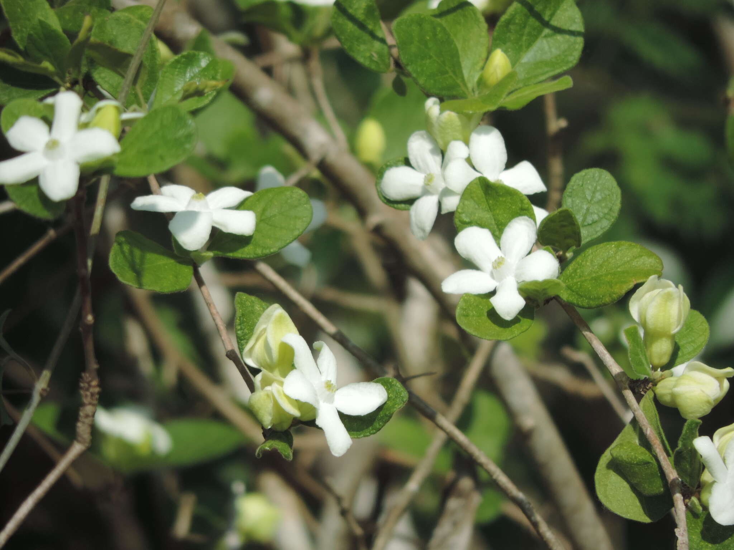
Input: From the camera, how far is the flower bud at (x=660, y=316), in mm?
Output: Around 253 mm.
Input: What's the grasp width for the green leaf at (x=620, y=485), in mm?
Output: Around 19 mm.
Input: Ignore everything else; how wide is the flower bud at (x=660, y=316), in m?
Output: Around 0.014 m.
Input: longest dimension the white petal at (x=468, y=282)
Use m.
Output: Around 0.014 m.
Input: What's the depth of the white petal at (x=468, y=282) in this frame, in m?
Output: Around 0.254 m.
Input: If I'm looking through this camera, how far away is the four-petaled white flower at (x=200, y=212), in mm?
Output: Around 256 mm.
